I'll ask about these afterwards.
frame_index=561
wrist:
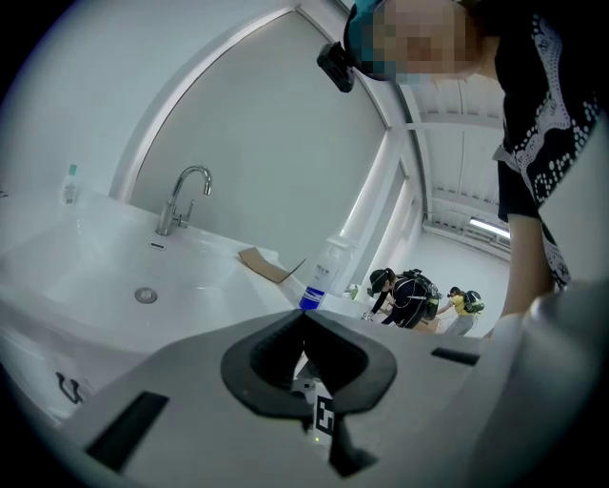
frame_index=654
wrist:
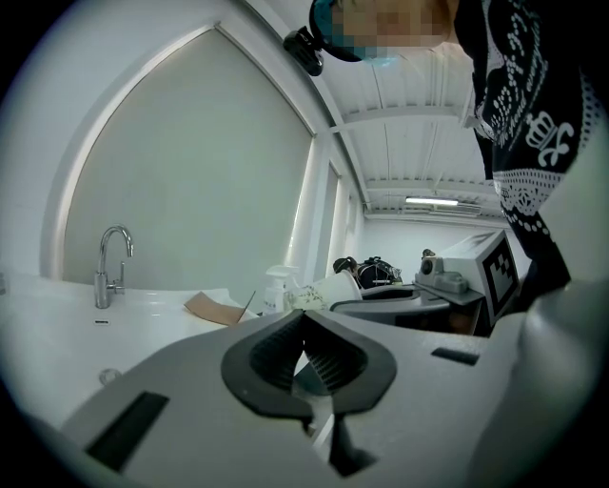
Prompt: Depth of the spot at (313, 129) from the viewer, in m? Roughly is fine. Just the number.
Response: 1.58

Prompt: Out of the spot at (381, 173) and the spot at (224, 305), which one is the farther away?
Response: spot at (381, 173)

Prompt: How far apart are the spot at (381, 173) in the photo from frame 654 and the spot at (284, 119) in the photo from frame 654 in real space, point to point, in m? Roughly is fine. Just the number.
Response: 2.43

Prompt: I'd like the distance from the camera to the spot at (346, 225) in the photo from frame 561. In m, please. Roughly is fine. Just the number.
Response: 1.40

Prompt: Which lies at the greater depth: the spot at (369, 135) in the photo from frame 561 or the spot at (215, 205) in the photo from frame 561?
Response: spot at (369, 135) in the photo from frame 561

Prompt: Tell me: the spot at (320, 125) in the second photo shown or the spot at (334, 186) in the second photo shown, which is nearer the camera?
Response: spot at (320, 125) in the second photo shown

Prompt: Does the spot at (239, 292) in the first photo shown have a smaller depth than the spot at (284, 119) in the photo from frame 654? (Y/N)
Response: Y.

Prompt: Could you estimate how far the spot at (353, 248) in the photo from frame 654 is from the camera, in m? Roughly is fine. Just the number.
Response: 3.04

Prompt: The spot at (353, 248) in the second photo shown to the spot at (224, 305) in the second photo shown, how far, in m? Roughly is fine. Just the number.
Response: 2.90

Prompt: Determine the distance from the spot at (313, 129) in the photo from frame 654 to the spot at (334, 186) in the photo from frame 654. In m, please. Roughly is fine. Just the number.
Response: 1.01

